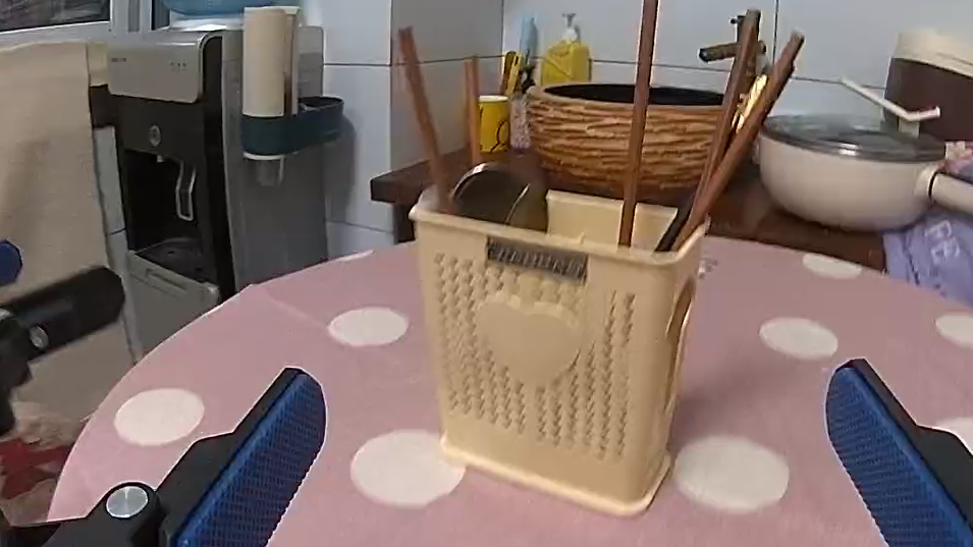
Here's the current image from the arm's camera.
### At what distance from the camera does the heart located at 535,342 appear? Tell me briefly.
Approximately 30.0 centimeters.

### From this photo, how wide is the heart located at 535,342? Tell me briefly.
Around 5.4 centimeters, I'd say.

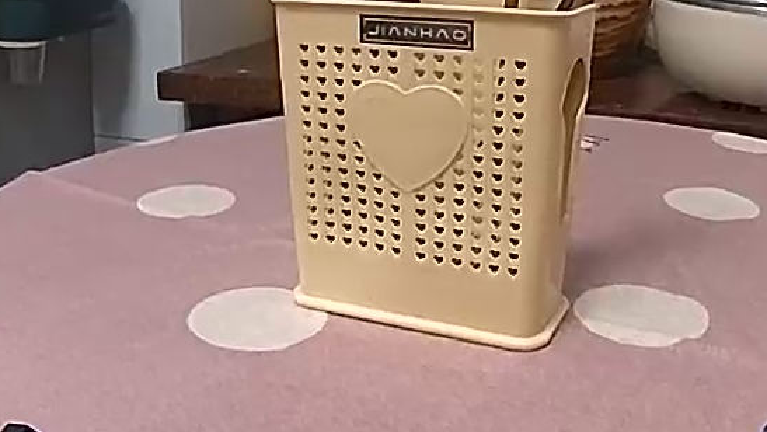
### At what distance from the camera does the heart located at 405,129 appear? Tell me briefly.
Approximately 38.0 centimeters.

